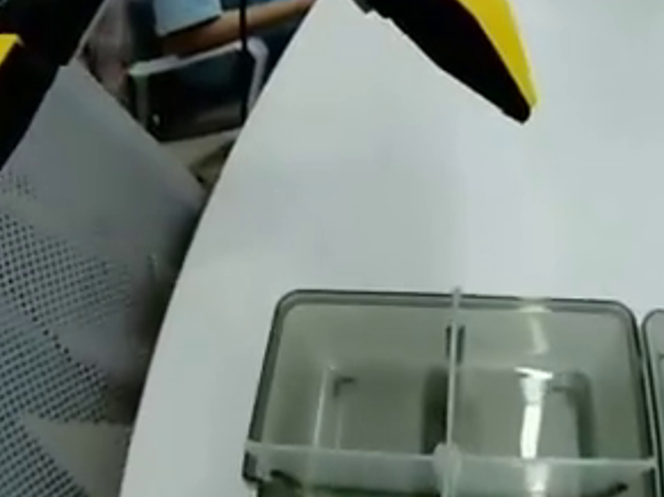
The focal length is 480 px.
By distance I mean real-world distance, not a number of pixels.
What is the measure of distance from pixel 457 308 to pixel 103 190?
188 mm

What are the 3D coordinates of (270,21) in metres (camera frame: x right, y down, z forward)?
(-0.129, -0.413, 0.810)

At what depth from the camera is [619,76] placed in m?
0.283

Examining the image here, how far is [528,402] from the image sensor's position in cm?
15.8

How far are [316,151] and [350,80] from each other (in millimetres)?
77

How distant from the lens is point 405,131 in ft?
0.893

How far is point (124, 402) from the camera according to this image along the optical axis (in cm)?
22.5

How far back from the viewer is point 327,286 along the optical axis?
0.212 meters

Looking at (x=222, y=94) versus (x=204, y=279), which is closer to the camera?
(x=204, y=279)

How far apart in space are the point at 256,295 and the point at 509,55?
14.8 centimetres

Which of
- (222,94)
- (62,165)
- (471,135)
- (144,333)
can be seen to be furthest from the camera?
(222,94)

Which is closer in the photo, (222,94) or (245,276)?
(245,276)

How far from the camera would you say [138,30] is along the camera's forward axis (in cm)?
83.5

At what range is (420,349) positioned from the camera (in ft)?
0.544

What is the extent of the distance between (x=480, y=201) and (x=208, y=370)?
0.148 metres

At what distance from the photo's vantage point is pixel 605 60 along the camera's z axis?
0.298 m

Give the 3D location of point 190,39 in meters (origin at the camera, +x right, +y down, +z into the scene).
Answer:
(-0.267, -0.377, 0.789)
